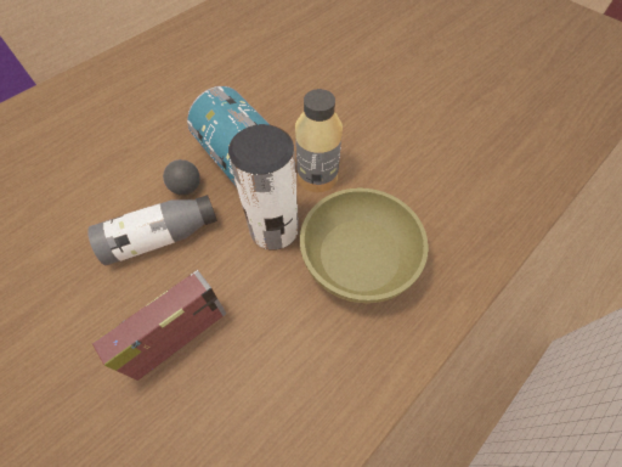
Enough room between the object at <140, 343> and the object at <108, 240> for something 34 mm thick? yes
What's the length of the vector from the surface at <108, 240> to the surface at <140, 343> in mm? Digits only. 122
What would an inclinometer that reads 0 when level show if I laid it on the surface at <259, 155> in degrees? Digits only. 0
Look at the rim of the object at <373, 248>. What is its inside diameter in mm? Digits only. 115
